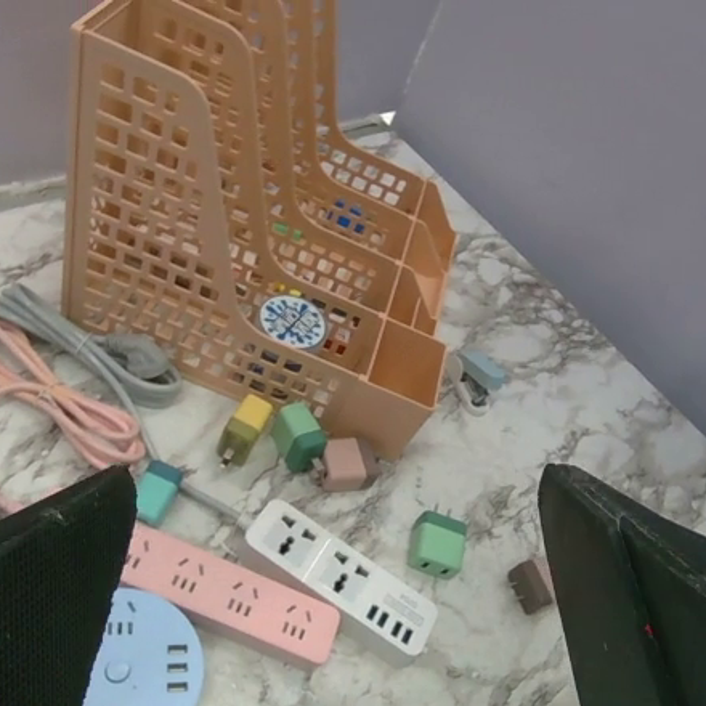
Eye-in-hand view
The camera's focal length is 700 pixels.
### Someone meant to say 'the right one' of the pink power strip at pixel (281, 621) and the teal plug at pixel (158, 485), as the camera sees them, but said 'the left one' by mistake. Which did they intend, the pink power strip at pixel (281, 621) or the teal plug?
the pink power strip

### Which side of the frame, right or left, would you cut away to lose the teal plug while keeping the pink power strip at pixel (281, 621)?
left

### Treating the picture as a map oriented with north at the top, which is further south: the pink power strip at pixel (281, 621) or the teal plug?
the pink power strip

